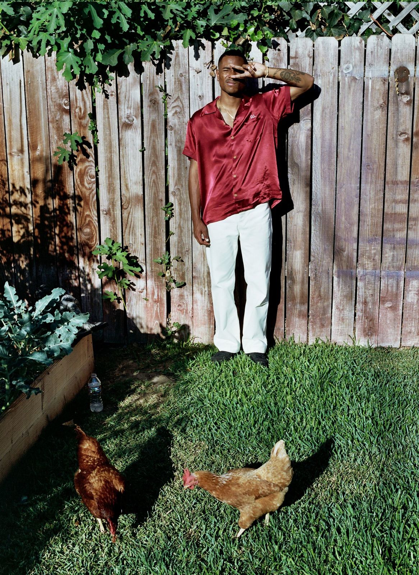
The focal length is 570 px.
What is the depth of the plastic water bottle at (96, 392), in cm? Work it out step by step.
Edges: (93, 372), (97, 412)
True size ≈ 28.2 cm
Size in pixels = sqrt((97 - 93)^2 + (412 - 372)^2) = 40 px
Depth = focal length * true size / size in pixels = 570 * 28.2 / 40 = 401.9 cm
